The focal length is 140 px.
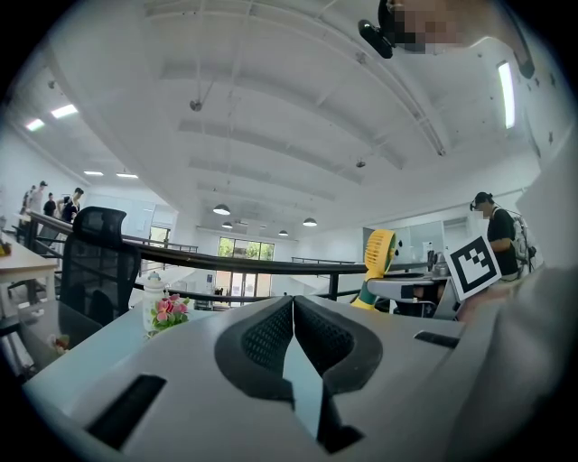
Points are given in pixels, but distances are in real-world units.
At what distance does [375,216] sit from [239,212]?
544.6 cm

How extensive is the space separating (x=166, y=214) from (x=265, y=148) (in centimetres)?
412.7

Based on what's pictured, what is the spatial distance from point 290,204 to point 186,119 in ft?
14.84

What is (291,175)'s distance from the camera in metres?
4.20

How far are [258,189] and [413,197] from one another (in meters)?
4.87

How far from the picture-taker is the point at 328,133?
249.9cm

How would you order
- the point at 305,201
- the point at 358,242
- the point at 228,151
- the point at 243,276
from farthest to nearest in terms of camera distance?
the point at 243,276, the point at 305,201, the point at 358,242, the point at 228,151

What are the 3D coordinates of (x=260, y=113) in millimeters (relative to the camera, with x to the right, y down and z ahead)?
(-553, -2260, 2144)

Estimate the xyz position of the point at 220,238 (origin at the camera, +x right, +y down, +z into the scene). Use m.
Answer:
(-2.982, 0.391, 5.599)

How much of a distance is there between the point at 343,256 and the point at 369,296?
200.07 inches

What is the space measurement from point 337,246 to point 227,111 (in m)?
5.36

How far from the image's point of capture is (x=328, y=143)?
280.9 centimetres

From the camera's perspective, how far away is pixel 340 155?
10.296 ft

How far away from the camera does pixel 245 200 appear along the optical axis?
567.4 centimetres

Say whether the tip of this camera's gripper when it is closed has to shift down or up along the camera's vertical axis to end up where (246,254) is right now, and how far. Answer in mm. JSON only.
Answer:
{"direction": "down", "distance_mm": 1034}

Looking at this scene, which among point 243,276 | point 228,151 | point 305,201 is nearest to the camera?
point 228,151

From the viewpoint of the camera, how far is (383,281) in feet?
0.56

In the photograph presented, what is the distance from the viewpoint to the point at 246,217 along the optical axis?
20.289 feet

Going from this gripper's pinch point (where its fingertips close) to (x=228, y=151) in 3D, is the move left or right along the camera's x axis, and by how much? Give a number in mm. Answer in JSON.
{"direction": "left", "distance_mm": 1597}

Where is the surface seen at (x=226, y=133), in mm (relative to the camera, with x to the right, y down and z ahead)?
(-1430, -2183, 2575)

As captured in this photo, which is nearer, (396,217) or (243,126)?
(243,126)

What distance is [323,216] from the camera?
6068mm

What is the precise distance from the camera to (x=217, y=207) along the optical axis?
346.5 centimetres

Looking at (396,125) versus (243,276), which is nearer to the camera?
(396,125)

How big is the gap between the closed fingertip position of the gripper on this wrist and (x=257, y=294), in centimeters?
772.6

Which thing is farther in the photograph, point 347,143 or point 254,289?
point 254,289

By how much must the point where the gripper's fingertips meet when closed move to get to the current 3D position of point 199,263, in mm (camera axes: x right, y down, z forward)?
(-477, 126, 518)
